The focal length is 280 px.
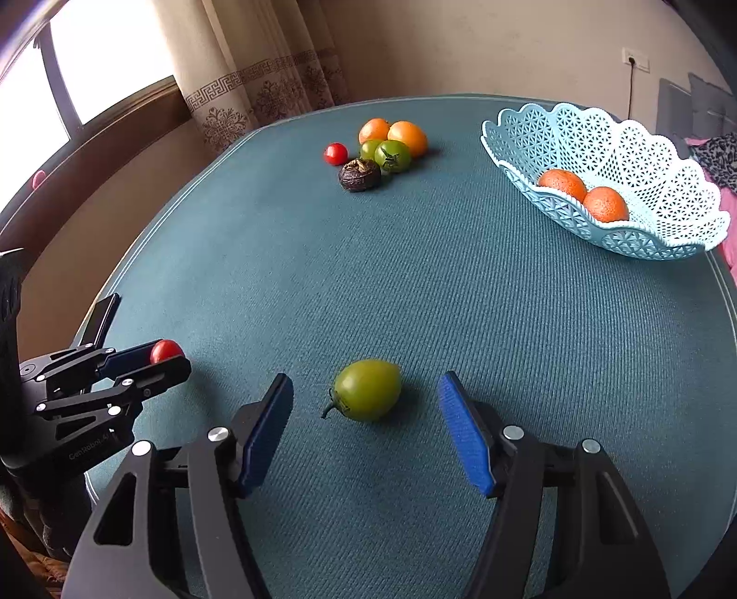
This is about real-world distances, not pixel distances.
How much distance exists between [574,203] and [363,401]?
13.4 centimetres

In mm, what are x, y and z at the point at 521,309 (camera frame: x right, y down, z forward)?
(87, 3, 141)

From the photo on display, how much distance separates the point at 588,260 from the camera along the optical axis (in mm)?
144

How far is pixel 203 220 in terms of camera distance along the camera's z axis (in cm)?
30.7

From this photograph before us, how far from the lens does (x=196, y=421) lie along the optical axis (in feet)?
0.491

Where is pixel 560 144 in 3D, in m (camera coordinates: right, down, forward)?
(0.191, -0.157, 0.195)

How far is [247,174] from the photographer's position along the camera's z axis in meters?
0.353

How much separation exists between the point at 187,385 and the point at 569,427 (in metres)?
0.234

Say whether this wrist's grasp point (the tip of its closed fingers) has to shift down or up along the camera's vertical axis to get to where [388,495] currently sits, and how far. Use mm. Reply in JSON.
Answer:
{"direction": "down", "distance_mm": 49}

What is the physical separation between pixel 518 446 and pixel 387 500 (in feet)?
0.232

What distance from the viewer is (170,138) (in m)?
0.505

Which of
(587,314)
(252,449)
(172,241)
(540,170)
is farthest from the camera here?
(172,241)

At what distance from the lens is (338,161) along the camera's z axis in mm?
286

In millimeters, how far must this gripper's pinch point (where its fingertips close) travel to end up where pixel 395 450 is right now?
35

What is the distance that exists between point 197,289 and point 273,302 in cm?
9.5

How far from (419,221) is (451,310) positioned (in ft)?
0.268

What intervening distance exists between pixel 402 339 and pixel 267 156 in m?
0.378

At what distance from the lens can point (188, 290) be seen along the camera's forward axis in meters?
0.228

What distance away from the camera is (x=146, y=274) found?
276 millimetres

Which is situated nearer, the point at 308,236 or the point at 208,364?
the point at 208,364

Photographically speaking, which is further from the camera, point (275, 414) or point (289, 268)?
point (289, 268)

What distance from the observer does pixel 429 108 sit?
377 millimetres

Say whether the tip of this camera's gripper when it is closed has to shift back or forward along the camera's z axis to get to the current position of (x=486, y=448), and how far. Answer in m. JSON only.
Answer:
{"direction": "back", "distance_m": 0.062}

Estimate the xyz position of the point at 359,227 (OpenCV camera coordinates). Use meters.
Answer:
(-0.004, -0.060, 0.215)

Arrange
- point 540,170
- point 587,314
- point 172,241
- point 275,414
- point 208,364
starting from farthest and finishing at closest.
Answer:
1. point 172,241
2. point 540,170
3. point 208,364
4. point 587,314
5. point 275,414

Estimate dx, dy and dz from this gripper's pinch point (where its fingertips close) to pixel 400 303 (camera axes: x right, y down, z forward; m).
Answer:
(0.019, -0.037, 0.035)

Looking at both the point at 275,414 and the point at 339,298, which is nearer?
the point at 275,414
